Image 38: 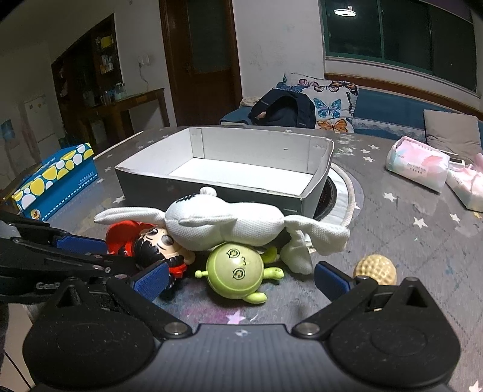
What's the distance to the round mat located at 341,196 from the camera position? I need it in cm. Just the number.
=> 30.9
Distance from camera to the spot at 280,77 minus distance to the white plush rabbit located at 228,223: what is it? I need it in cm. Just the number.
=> 159.6
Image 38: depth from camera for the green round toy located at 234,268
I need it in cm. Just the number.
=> 16.4
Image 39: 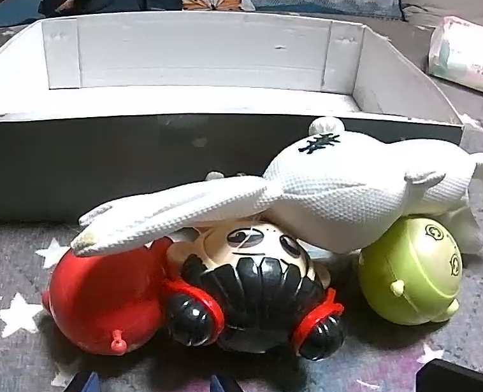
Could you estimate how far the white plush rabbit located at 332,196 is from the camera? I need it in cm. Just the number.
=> 17.2
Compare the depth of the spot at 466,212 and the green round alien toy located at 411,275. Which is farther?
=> spot at 466,212
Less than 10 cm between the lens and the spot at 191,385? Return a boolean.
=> false
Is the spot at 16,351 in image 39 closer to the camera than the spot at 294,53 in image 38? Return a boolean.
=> true
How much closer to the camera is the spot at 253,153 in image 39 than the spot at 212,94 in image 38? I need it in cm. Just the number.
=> 205.8
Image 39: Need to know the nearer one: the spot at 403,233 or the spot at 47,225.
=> spot at 403,233
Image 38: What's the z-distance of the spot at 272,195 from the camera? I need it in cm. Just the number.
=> 19.7
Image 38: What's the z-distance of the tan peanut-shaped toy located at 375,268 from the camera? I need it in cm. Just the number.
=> 14.6
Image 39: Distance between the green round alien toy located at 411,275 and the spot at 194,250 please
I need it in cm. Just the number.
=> 8.9
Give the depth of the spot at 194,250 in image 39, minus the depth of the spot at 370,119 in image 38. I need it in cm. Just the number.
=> -132.8
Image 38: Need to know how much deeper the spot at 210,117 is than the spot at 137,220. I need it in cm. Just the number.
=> 227.5
